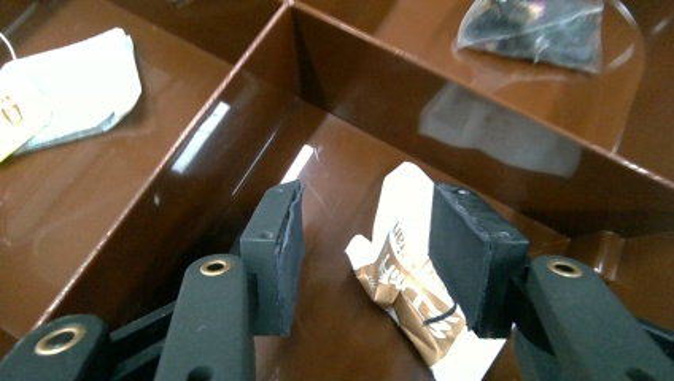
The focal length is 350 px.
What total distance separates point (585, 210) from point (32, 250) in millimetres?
184

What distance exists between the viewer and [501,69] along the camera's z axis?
0.14 meters

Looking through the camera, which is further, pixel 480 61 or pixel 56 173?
pixel 480 61

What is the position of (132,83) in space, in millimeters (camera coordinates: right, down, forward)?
(-76, -40, 129)

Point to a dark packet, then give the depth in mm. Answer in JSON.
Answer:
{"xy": [531, 26], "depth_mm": 134}

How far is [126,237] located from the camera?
0.261 feet

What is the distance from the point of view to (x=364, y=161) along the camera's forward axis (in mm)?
131

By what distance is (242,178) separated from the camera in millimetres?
125

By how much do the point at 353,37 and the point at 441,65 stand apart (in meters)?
0.07

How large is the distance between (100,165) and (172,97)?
0.121 ft

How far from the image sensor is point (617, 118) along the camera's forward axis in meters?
0.14

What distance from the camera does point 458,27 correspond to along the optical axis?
0.15m

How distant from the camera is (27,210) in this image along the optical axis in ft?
0.40

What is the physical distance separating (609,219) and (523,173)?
0.03 meters

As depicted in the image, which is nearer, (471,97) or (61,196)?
(471,97)

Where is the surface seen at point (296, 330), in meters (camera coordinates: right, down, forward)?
(-0.013, 0.047, 0.113)

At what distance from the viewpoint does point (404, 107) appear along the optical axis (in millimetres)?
109

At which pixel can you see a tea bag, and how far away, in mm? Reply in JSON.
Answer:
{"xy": [70, 88], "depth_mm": 127}

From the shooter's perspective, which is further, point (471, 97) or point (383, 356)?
point (383, 356)
